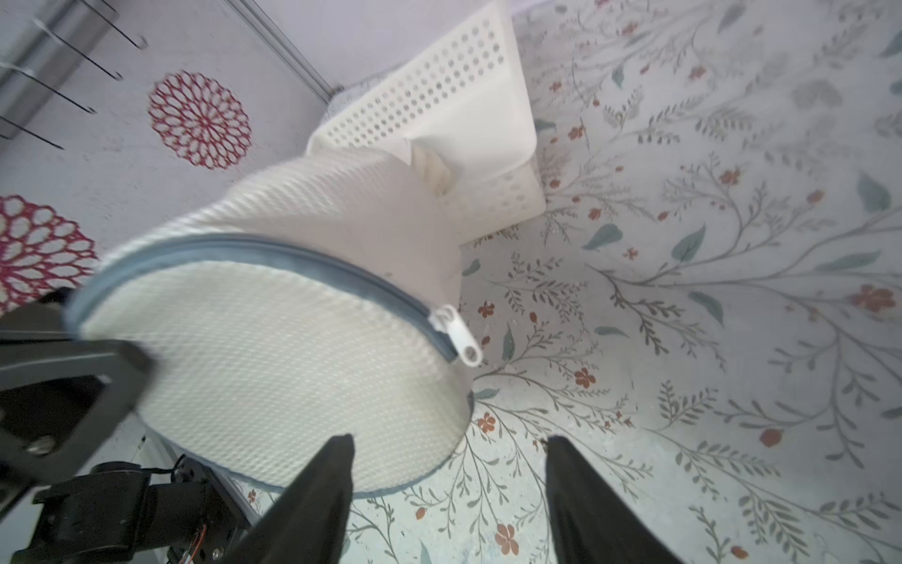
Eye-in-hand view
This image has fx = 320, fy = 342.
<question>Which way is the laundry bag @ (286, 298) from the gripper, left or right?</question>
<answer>left</answer>
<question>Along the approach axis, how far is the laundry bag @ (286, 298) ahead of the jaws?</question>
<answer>3.6 centimetres</answer>
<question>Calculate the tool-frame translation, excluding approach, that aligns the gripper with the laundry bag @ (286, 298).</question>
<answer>left 5.9 centimetres / up 3.0 centimetres</answer>
